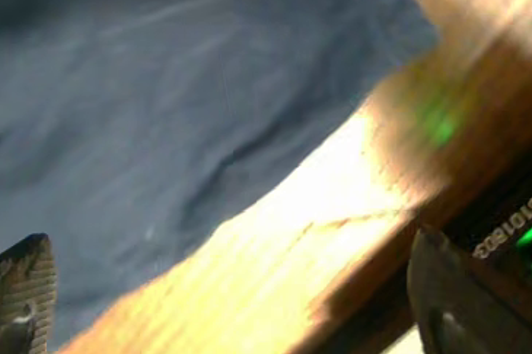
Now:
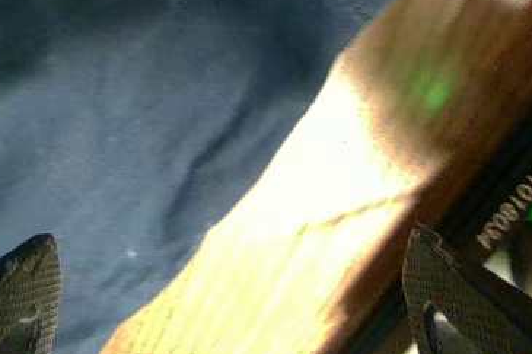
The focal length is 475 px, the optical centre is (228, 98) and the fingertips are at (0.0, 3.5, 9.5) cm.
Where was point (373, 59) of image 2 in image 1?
[402, 83]
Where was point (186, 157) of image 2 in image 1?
[218, 155]
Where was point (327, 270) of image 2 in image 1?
[322, 269]
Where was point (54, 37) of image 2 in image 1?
[126, 31]
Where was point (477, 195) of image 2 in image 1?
[472, 217]
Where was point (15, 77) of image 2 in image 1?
[82, 60]
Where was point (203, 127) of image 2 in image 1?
[238, 131]
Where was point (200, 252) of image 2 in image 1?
[210, 240]
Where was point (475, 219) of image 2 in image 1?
[468, 236]
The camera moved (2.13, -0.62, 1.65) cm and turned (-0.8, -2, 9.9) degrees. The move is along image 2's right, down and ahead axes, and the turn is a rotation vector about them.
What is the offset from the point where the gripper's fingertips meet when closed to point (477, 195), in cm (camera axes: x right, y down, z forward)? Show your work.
In image 1: (472, 217)
Lens distortion: small
With the camera's turn undone = (472, 217) rotated by (0.8, 2, -9.9) degrees = (509, 166)
Parallax in x = 509 - 477 = 32 px
Pixels from centre = 509 - 228 = 281 px
Depth = (focal length * move right - pixels from centre * move ahead) / parallax = (475 * 2.13 - 281 * 1.65) / 32 = (1011.75 - 463.65) / 32 = 548.1 / 32 = 17.1 cm
Right of the camera = (x - centre x) * depth / focal length = (477 - 228) * 17.1 / 475 = 9.0 cm
Down from the camera = (y - centre y) * depth / focal length = (195 - 98) * 17.1 / 475 = 3.5 cm
Offset = (right, down, depth) - fingertips = (9.0, 3.5, 17.1) - (0.0, 3.5, 9.5) = (9.0, 0.0, 7.6) cm
Between the fingers? no
